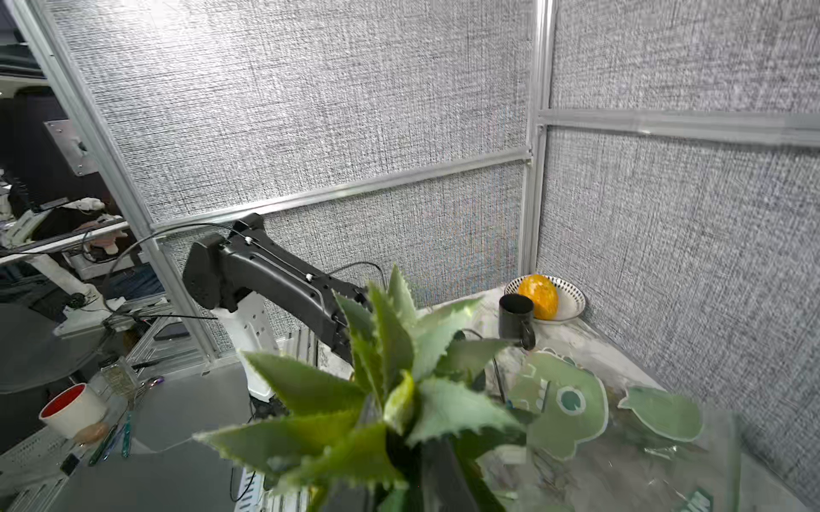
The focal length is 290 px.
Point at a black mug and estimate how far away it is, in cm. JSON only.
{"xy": [516, 308], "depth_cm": 74.0}
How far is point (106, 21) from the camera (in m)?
0.551
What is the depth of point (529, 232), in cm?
95.5
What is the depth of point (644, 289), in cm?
63.3
